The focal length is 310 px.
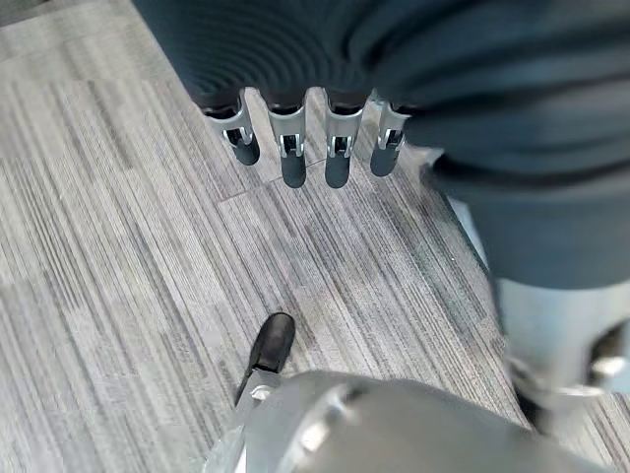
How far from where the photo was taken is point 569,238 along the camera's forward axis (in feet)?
0.23

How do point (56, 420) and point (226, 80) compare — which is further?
point (56, 420)

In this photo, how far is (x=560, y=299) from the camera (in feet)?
0.28

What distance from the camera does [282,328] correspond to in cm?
52.7

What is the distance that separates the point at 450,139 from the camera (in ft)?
0.21

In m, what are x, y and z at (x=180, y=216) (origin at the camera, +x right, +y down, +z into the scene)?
(-0.258, -0.066, 0.559)

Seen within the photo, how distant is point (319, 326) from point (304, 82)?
0.52 meters

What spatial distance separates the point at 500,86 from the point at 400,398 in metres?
0.14

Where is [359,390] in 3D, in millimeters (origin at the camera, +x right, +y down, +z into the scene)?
(19, 72, 160)

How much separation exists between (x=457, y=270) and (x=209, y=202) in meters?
0.51

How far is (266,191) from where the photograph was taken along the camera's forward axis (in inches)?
23.64

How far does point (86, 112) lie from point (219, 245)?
0.34 metres

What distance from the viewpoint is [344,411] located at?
150 mm

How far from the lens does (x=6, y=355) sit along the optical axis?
0.46 m

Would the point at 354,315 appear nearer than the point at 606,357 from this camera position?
No

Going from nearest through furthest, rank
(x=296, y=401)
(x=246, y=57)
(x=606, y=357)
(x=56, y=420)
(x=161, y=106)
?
(x=246, y=57)
(x=606, y=357)
(x=296, y=401)
(x=56, y=420)
(x=161, y=106)

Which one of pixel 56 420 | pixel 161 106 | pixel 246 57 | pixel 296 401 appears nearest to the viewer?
pixel 246 57

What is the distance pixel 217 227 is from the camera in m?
0.57

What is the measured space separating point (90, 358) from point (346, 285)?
0.44 m

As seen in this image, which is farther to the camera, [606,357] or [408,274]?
[408,274]

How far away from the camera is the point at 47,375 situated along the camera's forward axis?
46.4 centimetres

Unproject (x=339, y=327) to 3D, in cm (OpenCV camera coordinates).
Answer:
(2.9, 13.8, 57.0)

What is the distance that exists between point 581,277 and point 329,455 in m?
0.12
